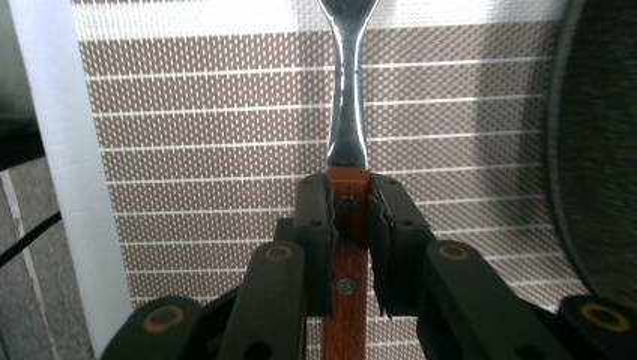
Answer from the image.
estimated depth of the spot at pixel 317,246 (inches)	3.0
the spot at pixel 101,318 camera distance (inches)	5.6
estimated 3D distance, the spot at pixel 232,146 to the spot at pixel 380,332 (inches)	4.1
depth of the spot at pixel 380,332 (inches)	5.7
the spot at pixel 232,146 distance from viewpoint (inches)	4.7
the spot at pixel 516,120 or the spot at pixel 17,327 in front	spot at pixel 516,120
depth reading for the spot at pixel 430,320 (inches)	2.8
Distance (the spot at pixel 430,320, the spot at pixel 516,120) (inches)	3.4
